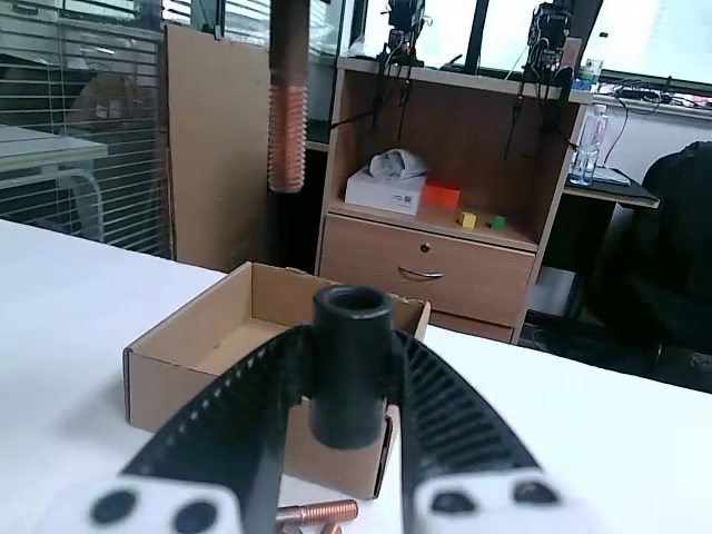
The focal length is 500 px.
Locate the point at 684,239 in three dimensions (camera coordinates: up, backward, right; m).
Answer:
(0.083, -1.500, 0.950)

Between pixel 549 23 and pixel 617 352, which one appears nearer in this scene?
pixel 549 23

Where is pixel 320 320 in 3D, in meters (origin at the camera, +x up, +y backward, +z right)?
(-0.013, -0.122, -0.011)

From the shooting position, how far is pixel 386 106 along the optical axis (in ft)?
4.476

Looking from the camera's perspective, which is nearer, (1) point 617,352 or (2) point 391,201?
(2) point 391,201

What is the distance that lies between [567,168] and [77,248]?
95.9 cm

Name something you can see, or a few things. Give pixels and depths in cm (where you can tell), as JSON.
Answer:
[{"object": "black sleeve", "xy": [350, 384], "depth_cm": 12.4}, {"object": "box", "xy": [189, 389]}]

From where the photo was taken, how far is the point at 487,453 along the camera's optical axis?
3.42 inches

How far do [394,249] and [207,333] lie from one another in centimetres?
88.1

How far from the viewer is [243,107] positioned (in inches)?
52.25

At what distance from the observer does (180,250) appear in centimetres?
123.1

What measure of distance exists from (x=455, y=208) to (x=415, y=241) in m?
0.216

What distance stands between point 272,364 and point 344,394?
21 millimetres

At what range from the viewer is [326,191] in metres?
1.222

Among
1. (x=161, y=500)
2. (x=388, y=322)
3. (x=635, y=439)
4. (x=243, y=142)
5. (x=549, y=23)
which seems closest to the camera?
(x=161, y=500)

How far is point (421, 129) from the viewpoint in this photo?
53.89 inches

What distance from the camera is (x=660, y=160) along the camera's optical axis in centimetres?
159.7

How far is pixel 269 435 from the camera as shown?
94 millimetres
